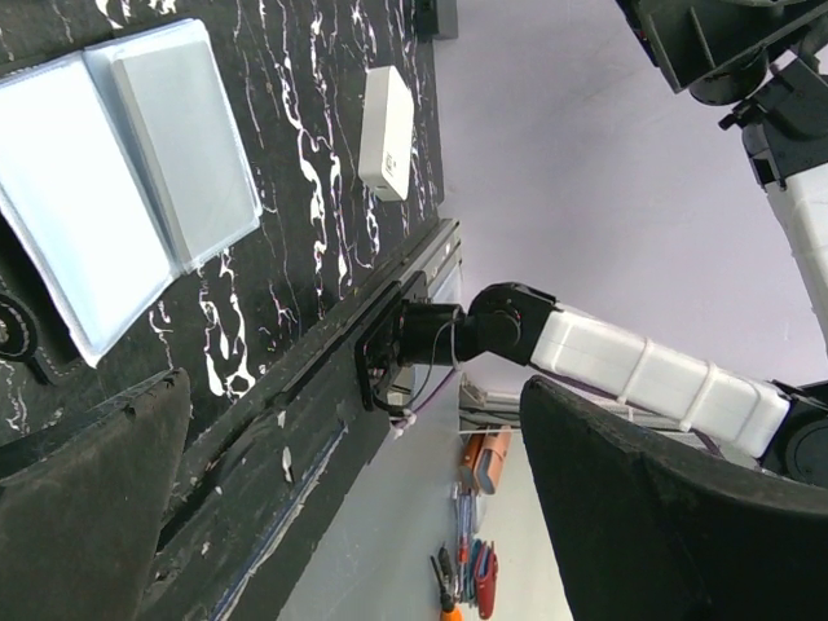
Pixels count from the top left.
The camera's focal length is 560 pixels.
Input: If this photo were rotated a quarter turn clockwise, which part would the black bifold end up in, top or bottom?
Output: top
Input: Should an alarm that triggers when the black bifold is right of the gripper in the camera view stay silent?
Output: yes
